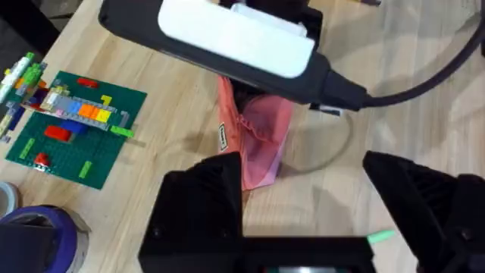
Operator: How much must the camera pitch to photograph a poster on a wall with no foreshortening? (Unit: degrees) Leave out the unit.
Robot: 68
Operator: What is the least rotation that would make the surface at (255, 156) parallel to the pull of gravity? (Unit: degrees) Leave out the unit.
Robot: 45
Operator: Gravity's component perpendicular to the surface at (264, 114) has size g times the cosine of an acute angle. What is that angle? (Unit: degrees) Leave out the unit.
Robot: 8
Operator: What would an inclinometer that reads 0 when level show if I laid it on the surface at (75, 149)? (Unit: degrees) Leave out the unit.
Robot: 3
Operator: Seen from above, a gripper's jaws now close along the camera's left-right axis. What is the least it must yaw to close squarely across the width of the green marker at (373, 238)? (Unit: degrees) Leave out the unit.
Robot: 77
